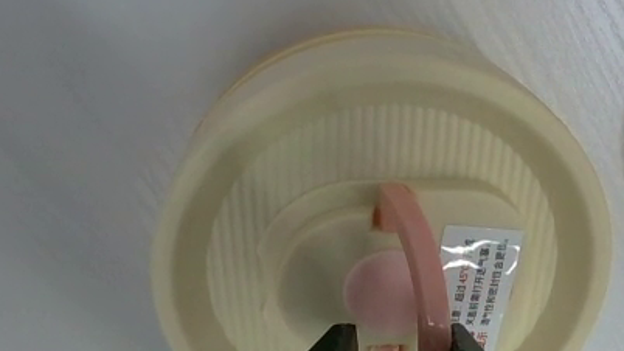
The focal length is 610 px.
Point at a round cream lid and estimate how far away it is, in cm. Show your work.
Position in the image: (266, 230)
Edges: (158, 227), (605, 200)
Apparent span = sqrt((605 - 158)**2 + (227 - 200)**2) = 448 px
True span ~ 11.1 cm
Distance from the camera = focal length * true span / apparent span = 610 * 11.1 / 448 = 15.1 cm
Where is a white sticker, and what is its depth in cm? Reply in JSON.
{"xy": [480, 257], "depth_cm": 14.9}
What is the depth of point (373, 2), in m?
0.19
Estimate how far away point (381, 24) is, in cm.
19.0
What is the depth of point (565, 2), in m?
0.19
